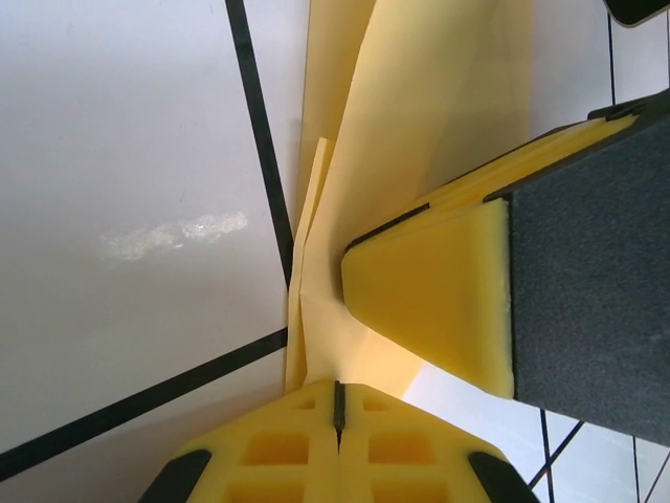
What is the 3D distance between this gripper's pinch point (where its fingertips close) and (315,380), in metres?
0.008

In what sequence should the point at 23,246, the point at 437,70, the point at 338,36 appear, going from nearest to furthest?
the point at 23,246, the point at 338,36, the point at 437,70

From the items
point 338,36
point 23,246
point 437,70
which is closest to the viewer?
point 23,246

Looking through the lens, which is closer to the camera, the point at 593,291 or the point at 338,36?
the point at 593,291

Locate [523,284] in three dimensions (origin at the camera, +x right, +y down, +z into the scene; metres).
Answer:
(0.031, 0.005, 0.067)

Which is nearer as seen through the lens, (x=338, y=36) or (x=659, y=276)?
(x=659, y=276)

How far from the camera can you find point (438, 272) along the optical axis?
74mm

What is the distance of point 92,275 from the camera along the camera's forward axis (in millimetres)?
66

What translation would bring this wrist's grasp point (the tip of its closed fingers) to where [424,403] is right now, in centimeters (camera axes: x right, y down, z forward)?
(2.5, 0.9, 2.6)

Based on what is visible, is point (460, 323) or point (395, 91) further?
point (395, 91)

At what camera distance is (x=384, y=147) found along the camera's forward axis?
10.6cm

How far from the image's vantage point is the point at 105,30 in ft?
0.217

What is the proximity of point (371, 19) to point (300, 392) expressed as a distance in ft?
0.291

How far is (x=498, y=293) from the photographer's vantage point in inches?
2.66

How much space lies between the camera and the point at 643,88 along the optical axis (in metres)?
0.230

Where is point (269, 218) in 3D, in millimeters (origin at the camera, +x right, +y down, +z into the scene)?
(-13, -7, 86)

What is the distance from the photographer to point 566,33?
0.552 ft

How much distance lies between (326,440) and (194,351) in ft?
0.096

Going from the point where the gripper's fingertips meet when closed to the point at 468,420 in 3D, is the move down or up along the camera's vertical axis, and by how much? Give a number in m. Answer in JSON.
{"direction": "down", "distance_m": 0.020}

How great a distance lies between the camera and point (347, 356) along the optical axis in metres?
0.100

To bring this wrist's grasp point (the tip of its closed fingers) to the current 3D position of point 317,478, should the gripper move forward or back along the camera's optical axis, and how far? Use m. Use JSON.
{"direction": "back", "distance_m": 0.036}

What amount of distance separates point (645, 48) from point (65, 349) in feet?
0.987

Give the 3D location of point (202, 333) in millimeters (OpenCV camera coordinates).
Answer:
(-25, 15, 78)

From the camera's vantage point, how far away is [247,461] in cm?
6.7

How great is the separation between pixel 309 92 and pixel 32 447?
82 mm

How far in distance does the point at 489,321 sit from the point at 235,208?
2.01 inches

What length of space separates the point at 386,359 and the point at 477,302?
0.045 metres
